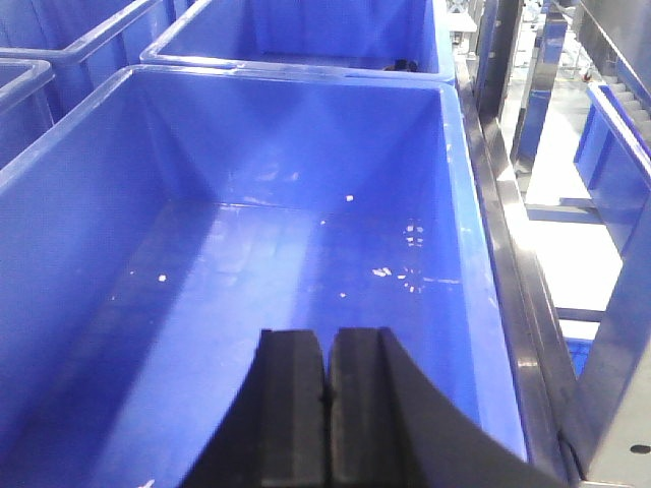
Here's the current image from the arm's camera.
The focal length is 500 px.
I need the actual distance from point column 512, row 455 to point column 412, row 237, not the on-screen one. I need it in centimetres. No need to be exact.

51 cm

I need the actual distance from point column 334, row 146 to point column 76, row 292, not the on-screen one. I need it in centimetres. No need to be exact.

29 cm

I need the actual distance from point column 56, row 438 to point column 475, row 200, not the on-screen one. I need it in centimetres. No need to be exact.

36 cm

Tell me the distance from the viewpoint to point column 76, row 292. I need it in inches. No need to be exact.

18 in

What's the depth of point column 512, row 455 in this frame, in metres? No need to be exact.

0.07 m

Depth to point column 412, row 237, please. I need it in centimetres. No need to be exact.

57 cm

